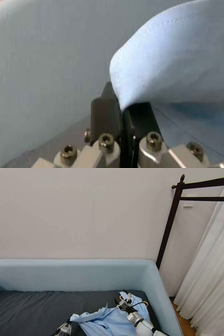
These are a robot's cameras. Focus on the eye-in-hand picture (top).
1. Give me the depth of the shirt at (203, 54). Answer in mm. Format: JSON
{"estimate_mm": 119}
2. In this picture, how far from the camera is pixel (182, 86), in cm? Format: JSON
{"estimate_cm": 12.1}
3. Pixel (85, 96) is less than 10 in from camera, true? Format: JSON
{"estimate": false}
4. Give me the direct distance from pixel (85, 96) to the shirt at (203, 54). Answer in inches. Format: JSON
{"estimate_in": 21.3}
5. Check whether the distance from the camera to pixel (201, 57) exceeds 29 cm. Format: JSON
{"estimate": false}
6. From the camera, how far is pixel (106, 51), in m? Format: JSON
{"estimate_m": 0.625}
